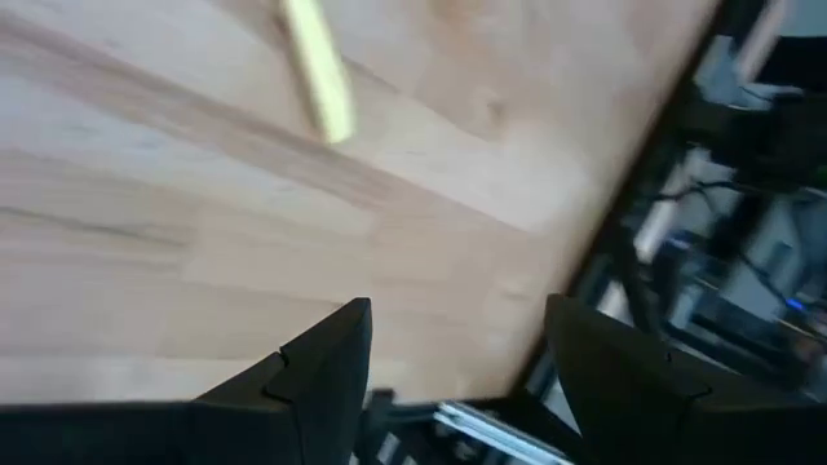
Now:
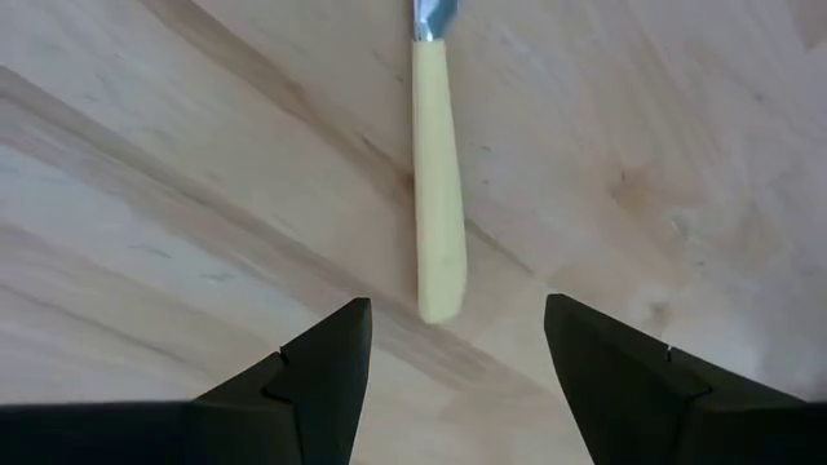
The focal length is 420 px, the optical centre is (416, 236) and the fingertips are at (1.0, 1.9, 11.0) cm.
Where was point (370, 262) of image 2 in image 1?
[267, 101]
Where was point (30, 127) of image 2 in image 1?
out of view
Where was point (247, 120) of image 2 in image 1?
out of view
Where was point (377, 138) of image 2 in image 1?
out of view
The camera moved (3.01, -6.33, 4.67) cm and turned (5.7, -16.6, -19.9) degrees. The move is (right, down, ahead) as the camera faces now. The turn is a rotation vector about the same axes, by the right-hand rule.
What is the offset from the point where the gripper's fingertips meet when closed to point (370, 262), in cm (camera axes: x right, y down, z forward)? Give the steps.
Match in image 1: (267, 101)
Lens distortion: small
With the camera's turn undone = (267, 101) rotated by (-5.7, 16.6, 19.9) degrees = (438, 131)
Shift in y = 131 - 262 = -131 px
Pixels from centre = 131 - 236 = -105 px
Depth = (focal length × move down - pixels from centre × move ahead) / shift = (420 × (-6.33) - (-105) × 4.67) / (-131) = (-2658.6 - (-490.35)) / (-131) = -2168.25 / (-131) = 16.6 cm
Right of the camera = (x - centre x) × depth / focal length = (370 - 416) × 16.6 / 420 = -1.8 cm
Down from the camera = (y - centre y) × depth / focal length = (262 - 236) × 16.6 / 420 = 1.0 cm
Offset = (right, down, depth) - fingertips = (-1.8, 1.0, 16.6) - (1.0, 1.9, 11.0) = (-2.8, -0.9, 5.6) cm
Between the fingers? no
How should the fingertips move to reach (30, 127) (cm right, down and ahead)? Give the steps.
Match in image 1: out of view, so can't triangulate
Depth by eye ≈ 12.1 cm
Right of the camera ≈ -11.3 cm
Down from the camera ≈ -3.2 cm
Offset = (right, down, depth) - fingertips = (-11.3, -3.2, 12.1) - (1.0, 1.9, 11.0) = (-12.3, -5.1, 1.1) cm
Between the fingers? no
